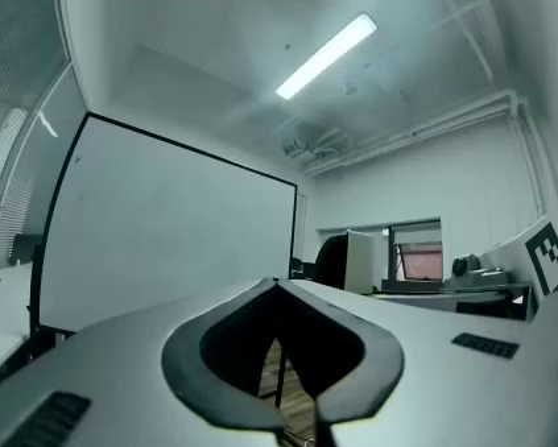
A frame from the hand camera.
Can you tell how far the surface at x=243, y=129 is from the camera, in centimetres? Estimated at 283.6 centimetres.
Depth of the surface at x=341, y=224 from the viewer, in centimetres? The camera is 324.2 centimetres from the surface at x=341, y=224.
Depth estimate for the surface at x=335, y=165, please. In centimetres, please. It's 316.0 centimetres away.
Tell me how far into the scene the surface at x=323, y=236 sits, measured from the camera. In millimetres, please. I'd say 3582 millimetres.
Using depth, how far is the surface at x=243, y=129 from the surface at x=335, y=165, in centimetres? Roughly 163.4 centimetres.
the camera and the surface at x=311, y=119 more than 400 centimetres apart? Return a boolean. false
